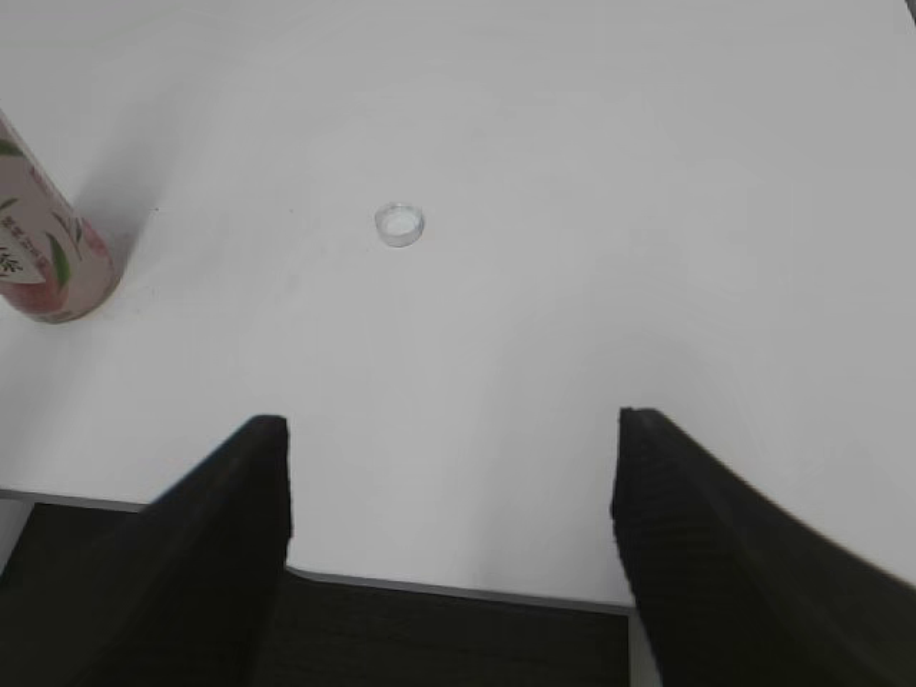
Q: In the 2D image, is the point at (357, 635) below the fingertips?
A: yes
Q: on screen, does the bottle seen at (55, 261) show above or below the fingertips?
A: above
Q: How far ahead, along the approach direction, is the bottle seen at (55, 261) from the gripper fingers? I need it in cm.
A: 28.0
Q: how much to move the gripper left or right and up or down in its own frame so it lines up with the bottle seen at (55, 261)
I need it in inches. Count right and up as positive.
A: (-8.6, -2.5)
